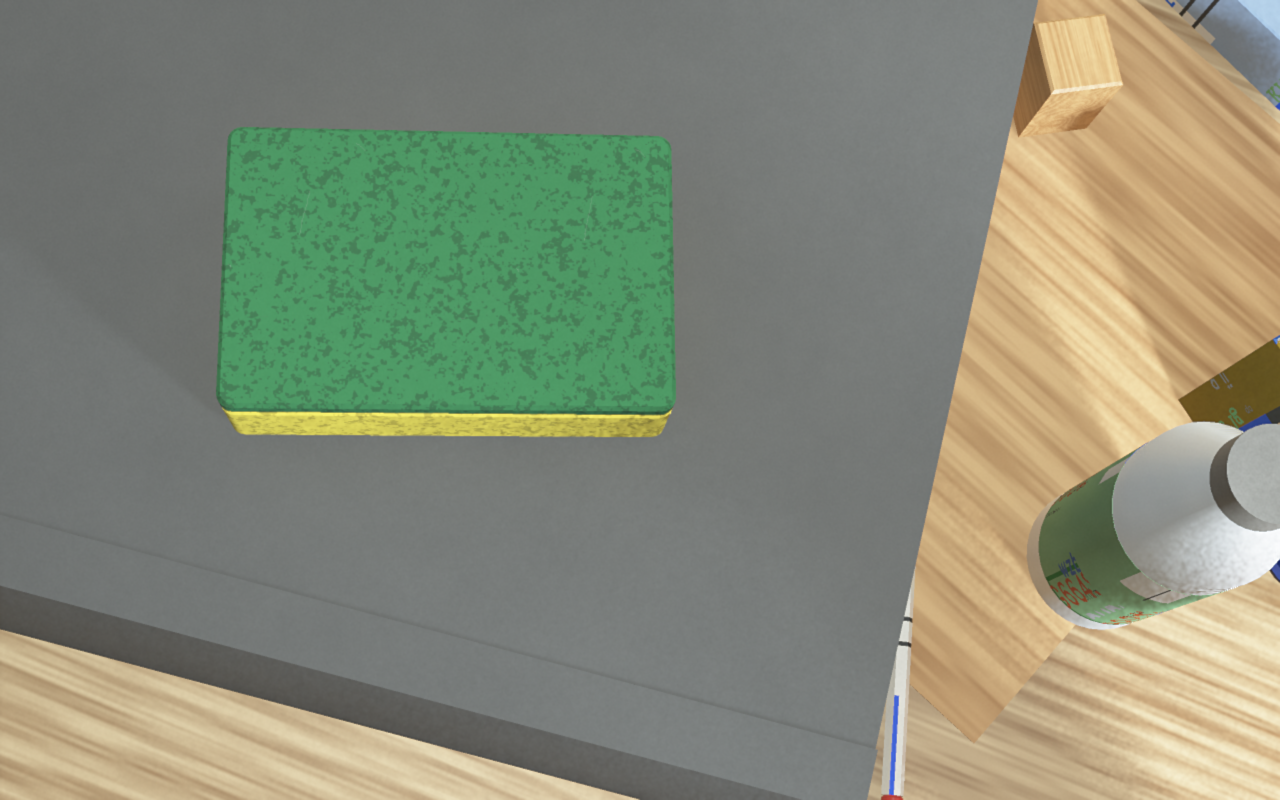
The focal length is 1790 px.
Input: which one closer to camera, the block at 1066,76 or point 13,62? Answer in a sentence.
Output: Between the block at 1066,76 and point 13,62, the one closer to the camera is point 13,62.
Input: which one closer to camera, the sponge at 446,283 or point 1104,519? Answer in a sentence.
Output: Between the sponge at 446,283 and point 1104,519, the one closer to the camera is the sponge at 446,283.
Input: which one closer to camera, the bottle at 1161,526 or point 301,356? Answer in a sentence.
Output: Between the bottle at 1161,526 and point 301,356, the one closer to the camera is point 301,356.
Input: which one closer to camera, point 919,628 or point 325,29? Answer in a sentence.
Output: Between point 919,628 and point 325,29, the one closer to the camera is point 325,29.
